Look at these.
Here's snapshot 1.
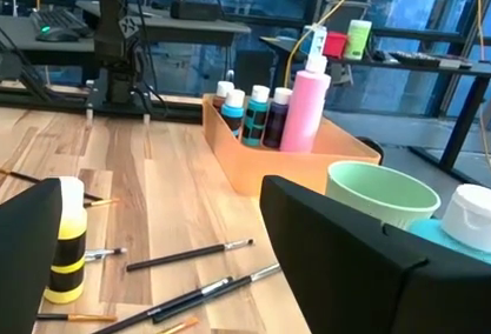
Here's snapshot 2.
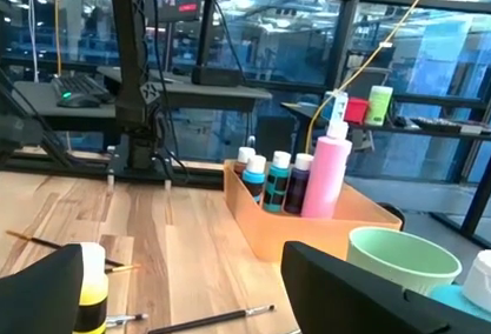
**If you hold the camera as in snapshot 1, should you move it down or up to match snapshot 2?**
up

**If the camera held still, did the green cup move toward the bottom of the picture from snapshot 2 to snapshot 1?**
no

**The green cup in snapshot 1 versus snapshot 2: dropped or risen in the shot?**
risen

